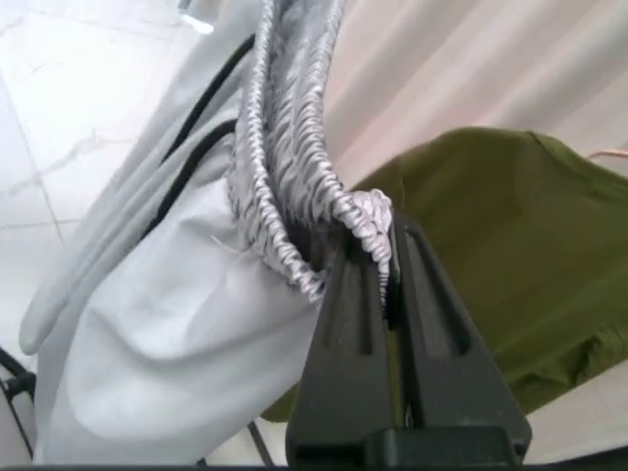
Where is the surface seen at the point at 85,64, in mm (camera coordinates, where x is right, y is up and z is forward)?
(-716, 539, 1377)

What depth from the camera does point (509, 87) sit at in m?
1.03

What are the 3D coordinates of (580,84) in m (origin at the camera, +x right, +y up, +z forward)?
(0.604, 0.343, 0.910)

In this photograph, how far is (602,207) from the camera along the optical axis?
388mm

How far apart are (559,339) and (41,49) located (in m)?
1.55

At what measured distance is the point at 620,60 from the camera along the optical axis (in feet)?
2.79

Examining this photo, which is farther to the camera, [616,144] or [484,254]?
[616,144]

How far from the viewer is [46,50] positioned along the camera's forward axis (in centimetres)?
132.7

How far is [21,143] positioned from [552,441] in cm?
159.8

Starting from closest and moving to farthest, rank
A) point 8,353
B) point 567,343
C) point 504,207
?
point 504,207 < point 567,343 < point 8,353

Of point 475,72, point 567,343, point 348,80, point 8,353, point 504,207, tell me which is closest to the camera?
point 504,207

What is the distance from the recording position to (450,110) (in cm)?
115.2

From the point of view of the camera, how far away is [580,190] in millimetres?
379

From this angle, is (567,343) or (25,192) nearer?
(567,343)

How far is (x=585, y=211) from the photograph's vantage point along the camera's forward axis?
392 millimetres

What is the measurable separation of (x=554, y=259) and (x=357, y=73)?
103.6 cm

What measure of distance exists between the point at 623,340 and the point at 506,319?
6.77 inches

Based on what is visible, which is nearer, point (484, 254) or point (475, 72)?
point (484, 254)

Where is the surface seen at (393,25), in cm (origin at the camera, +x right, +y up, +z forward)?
(22.9, 60.4, 119.7)

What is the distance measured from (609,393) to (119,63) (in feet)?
5.72

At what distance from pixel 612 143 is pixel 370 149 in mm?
686

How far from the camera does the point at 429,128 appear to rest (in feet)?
3.93

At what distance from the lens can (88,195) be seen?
3.704 feet
